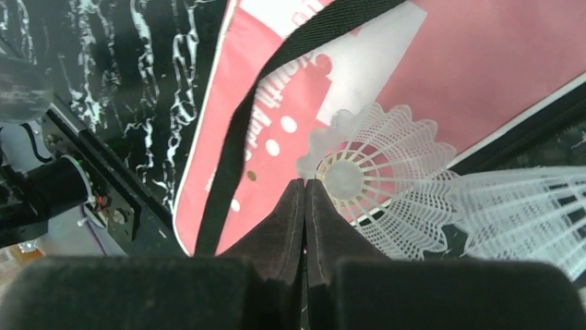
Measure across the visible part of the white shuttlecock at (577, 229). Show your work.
Real span ≈ 4.0 cm
Endpoints: (565, 166), (585, 269)
Span in the image = √((585 - 565)² + (269 - 166)²) = 105 px
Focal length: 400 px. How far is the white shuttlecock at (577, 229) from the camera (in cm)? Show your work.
Distance from the camera = focal length · real span / span in the image = 400 · 4.0 / 105 = 15.2 cm
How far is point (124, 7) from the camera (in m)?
0.329
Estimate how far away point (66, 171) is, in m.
0.467
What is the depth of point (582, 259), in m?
0.150
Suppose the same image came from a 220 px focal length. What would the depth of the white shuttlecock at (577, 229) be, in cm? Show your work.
Distance from the camera = focal length · real span / span in the image = 220 · 4.0 / 105 = 8.4 cm
